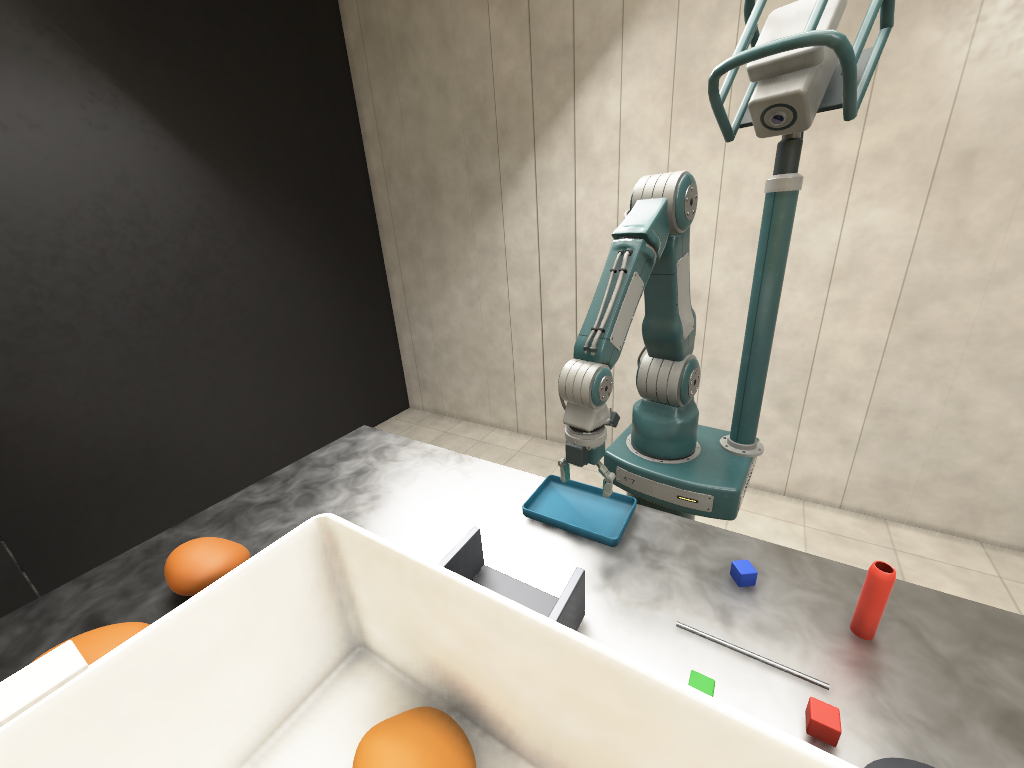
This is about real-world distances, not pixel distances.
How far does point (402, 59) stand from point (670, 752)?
296.8 centimetres

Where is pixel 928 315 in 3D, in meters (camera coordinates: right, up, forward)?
(1.555, 0.256, 1.525)

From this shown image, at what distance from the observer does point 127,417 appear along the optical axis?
183.2 cm

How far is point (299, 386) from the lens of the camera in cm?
250.1

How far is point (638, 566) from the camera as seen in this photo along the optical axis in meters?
0.628

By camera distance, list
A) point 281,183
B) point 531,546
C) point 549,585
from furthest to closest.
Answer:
point 281,183 > point 531,546 > point 549,585

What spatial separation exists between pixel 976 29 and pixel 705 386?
4.676 ft

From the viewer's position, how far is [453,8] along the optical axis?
2041 millimetres

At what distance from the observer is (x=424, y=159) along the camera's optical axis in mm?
2436

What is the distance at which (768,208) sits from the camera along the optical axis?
2.457 ft

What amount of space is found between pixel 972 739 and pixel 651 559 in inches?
13.48

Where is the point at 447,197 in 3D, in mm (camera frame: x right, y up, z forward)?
(-386, 1116, 2445)

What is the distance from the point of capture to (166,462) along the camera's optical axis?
6.493 feet

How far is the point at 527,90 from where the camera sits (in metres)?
1.993

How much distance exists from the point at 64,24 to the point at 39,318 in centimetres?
109.7

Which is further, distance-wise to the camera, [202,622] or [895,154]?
[895,154]

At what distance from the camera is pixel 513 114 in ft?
6.787

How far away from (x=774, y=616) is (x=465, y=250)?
2.358 m

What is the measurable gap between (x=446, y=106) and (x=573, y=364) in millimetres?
2238

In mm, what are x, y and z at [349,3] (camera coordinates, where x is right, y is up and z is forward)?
(-929, 2175, 2335)

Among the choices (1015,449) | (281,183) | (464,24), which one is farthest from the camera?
(281,183)

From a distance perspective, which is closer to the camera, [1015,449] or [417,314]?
[1015,449]

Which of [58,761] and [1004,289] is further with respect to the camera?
[1004,289]
